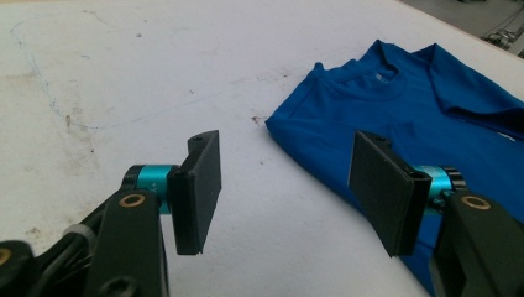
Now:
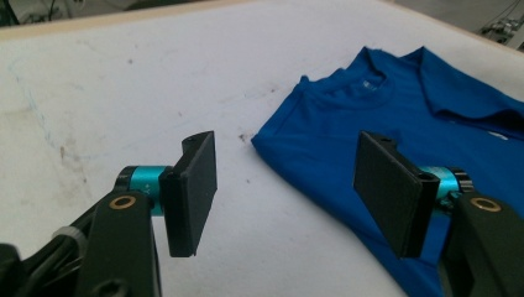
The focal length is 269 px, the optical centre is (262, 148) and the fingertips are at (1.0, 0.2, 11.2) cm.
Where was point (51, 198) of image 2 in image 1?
[56, 166]
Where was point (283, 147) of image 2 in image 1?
[298, 131]
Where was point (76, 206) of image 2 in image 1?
[82, 175]
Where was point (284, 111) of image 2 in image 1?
[297, 96]
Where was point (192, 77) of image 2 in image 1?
[203, 56]
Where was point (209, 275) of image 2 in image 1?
[223, 254]
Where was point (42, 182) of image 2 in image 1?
[47, 149]
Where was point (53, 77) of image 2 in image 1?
[58, 44]
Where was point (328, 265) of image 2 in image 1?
[342, 250]
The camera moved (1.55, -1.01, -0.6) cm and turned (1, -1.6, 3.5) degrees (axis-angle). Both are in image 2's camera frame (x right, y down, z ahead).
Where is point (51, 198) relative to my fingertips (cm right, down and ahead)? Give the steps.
Match in image 1: (56, 166)
Lens distortion: small
Without the rotation = (56, 166) rotated by (-1, 1.6, -3.5) degrees = (69, 182)
Disparity in x = 69 - 51 = 18 px
Pixels from centre = 69 - 262 = -193 px
Depth = (focal length * move right - pixels from centre * move ahead) / disparity = (269 * 1.55 - (-193) * (-0.6)) / 18 = (416.95 - 115.8) / 18 = 301.15 / 18 = 16.7 cm
Right of the camera = (x - centre x) * depth / focal length = (51 - 262) * 16.7 / 269 = -13.1 cm
Down from the camera = (y - centre y) * depth / focal length = (198 - 148) * 16.7 / 269 = 3.1 cm
Offset = (right, down, depth) - fingertips = (-13.1, 3.1, 16.7) - (1.0, 0.2, 11.2) = (-14.1, 2.9, 5.5) cm
Between the fingers? no
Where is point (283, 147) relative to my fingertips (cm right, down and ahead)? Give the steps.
Match in image 1: (298, 131)
Lens distortion: small
Without the rotation = (298, 131) rotated by (-1, 1.6, -3.5) degrees = (305, 133)
Disparity in x = 305 - 283 = 22 px
Pixels from centre = 305 - 262 = 43 px
Depth = (focal length * move right - pixels from centre * move ahead) / disparity = (269 * 1.55 - 43 * (-0.6)) / 22 = (416.95 - (-25.8)) / 22 = 442.75 / 22 = 20.1 cm
Right of the camera = (x - centre x) * depth / focal length = (283 - 262) * 20.1 / 269 = 1.6 cm
Down from the camera = (y - centre y) * depth / focal length = (147 - 148) * 20.1 / 269 = -0.1 cm
Offset = (right, down, depth) - fingertips = (1.6, -0.1, 20.1) - (1.0, 0.2, 11.2) = (0.6, -0.3, 8.9) cm
Between the fingers? no
